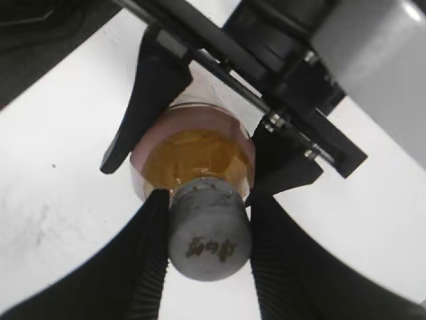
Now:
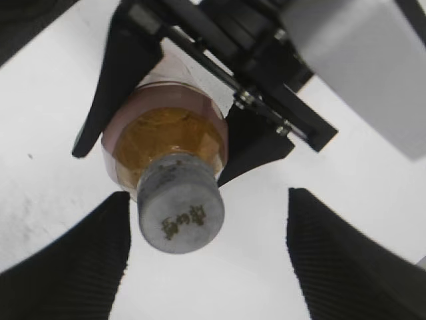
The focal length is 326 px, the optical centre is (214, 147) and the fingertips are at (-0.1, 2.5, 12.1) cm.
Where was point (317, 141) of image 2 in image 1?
[345, 166]
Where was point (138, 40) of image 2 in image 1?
[166, 64]
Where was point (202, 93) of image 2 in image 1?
[230, 114]
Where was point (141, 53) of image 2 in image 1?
[170, 76]
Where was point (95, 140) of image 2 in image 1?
[124, 157]
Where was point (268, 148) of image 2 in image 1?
[296, 171]
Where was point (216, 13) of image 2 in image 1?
[243, 37]
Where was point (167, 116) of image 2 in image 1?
[196, 137]
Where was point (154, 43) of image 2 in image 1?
[182, 67]
